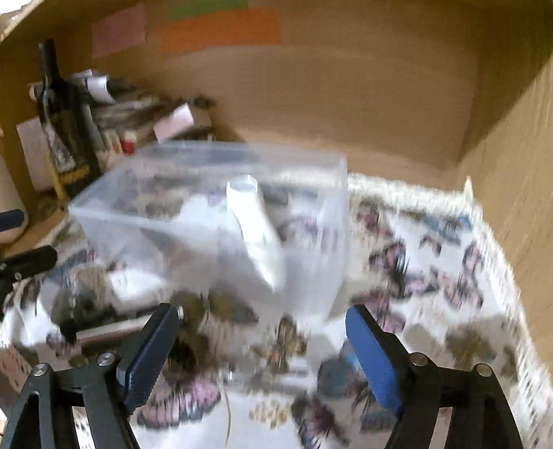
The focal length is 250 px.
[INFO] farther of the spot at x=285, y=285 and the spot at x=310, y=45: The spot at x=310, y=45.
[INFO] depth to the spot at x=293, y=225: 28.6 centimetres.
[INFO] camera proximity the spot at x=159, y=73 vs the spot at x=320, y=229: The spot at x=320, y=229.
[INFO] the spot at x=122, y=173 vs the spot at x=387, y=166 nearer camera: The spot at x=122, y=173.
[INFO] estimated 3D distance, the spot at x=122, y=173 to the spot at x=293, y=225: 21.4 centimetres.
[INFO] the spot at x=320, y=229 → the spot at x=159, y=73 length: 38.5 centimetres.
